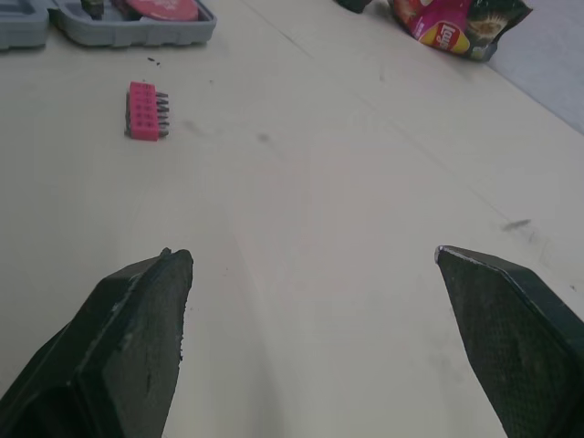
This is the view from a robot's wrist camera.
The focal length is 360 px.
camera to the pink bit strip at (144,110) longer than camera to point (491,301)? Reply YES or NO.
YES
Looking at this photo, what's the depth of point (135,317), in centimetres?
6.3 centimetres
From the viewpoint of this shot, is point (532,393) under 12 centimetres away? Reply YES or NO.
YES
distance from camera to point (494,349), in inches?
2.9 inches
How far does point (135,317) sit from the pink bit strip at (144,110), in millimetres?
176 millimetres
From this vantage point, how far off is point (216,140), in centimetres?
21.9 centimetres
